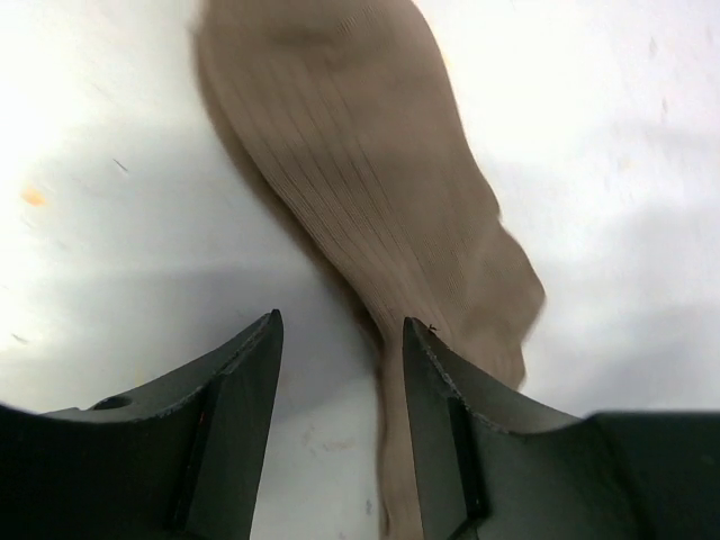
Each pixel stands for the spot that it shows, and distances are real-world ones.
[INFO] point [549, 327] to point [263, 232] dist: 17 cm.
[INFO] point [549, 327] camera range: 24 cm.
[INFO] depth of point [498, 134]: 19 cm.
